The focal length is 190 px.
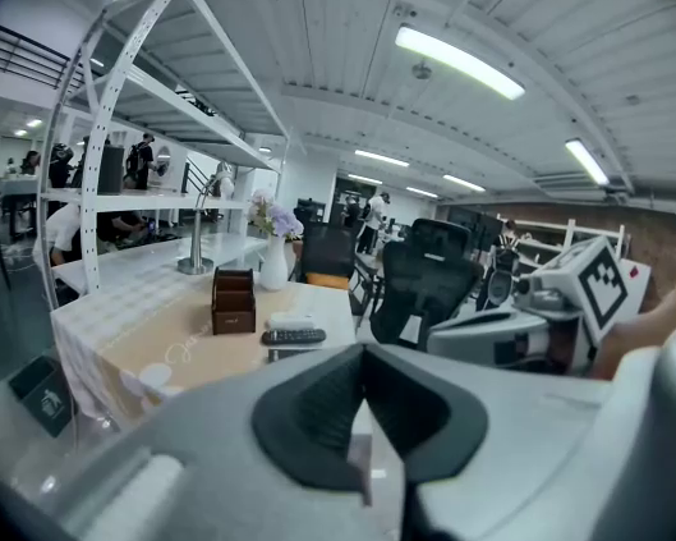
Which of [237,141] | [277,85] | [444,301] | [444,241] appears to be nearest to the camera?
[444,241]

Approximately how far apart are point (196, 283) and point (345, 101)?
2.997 meters

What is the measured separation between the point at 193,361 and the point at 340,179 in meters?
5.271

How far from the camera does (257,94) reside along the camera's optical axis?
3.318 ft

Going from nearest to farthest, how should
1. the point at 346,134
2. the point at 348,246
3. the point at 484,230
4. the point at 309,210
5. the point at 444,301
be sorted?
1. the point at 444,301
2. the point at 348,246
3. the point at 484,230
4. the point at 346,134
5. the point at 309,210

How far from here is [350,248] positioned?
1712 mm

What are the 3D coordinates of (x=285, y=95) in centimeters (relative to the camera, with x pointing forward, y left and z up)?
(216.0, 84.0, 255.6)

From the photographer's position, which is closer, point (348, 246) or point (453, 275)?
point (453, 275)

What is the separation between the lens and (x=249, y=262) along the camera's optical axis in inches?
97.72

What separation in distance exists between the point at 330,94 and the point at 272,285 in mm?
2994

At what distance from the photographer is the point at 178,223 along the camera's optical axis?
319.8 centimetres

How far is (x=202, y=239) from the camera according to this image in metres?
1.625

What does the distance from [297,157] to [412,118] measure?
11.711 ft

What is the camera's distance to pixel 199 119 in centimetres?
65.8

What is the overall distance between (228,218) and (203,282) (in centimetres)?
190.9

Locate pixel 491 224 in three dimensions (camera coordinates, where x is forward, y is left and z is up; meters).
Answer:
(2.899, -2.863, 0.815)

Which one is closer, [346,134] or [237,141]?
[237,141]

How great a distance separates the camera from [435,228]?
79.8 cm

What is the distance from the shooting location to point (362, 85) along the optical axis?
74.22 inches

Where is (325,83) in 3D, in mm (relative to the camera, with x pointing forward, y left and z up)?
(2003, 241, 2607)

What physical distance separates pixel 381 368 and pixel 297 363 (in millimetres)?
42

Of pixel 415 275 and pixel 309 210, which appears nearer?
pixel 415 275

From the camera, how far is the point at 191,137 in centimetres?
103.0
